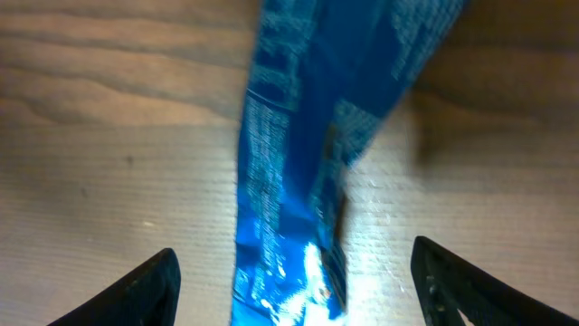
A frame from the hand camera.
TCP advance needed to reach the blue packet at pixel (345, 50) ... 15 millimeters.
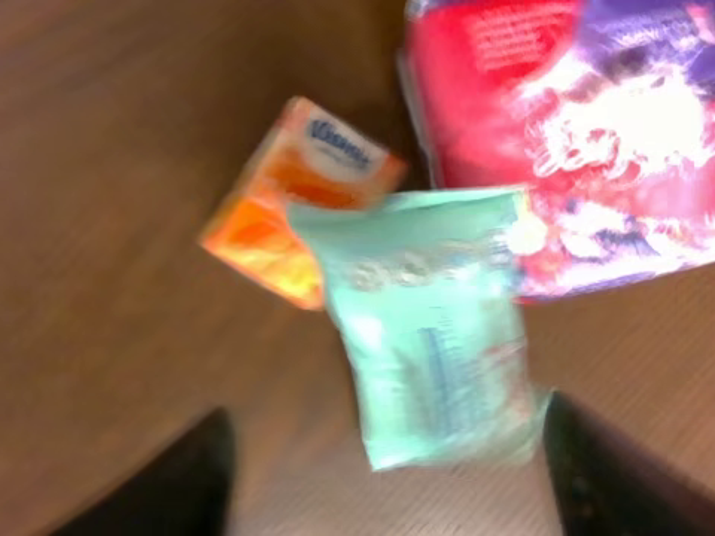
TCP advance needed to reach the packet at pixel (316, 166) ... 125 millimeters.
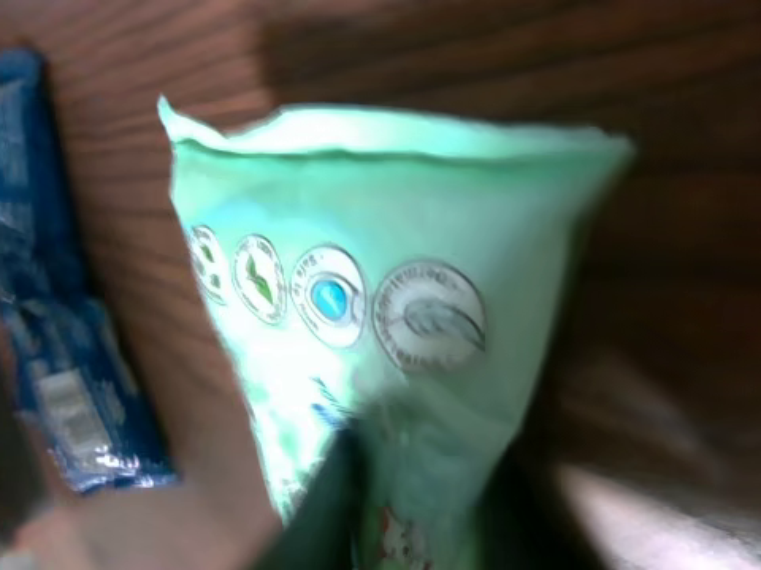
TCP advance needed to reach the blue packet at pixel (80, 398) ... 91 millimeters.
